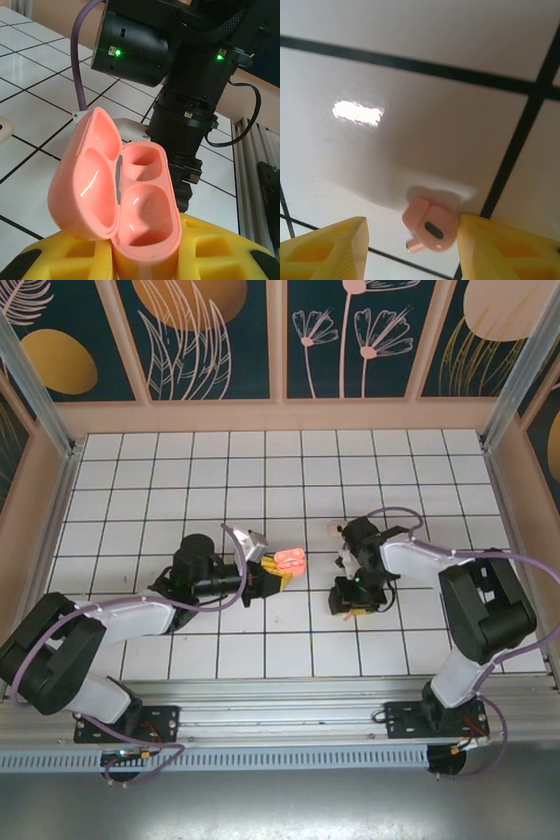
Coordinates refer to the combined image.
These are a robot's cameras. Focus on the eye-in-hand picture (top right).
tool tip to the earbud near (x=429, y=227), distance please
0.8cm.
